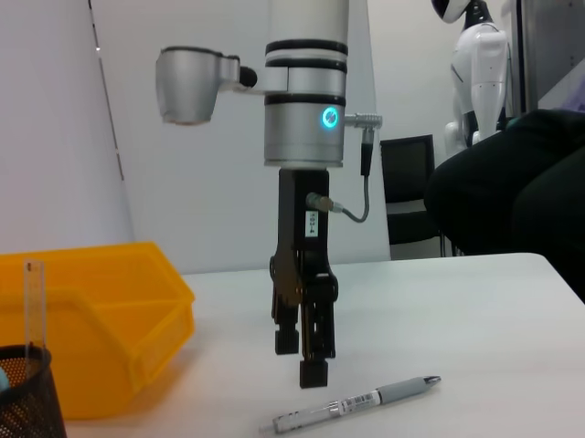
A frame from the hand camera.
Tell me the distance from the camera to pixel <545, 47>.
=> About 1.81 m
Between pixel <545, 47> and pixel <436, 43>, how far is it?
=> About 0.67 m
Compare the depth of pixel <433, 91> and pixel <475, 67>; which is closer to the camera?
=> Pixel <475, 67>
Which one is closer up, pixel <436, 43> or pixel <209, 144>?
=> Pixel <209, 144>
Pixel <273, 94> is it farther from camera than pixel <423, 170>? Answer yes or no.
=> No
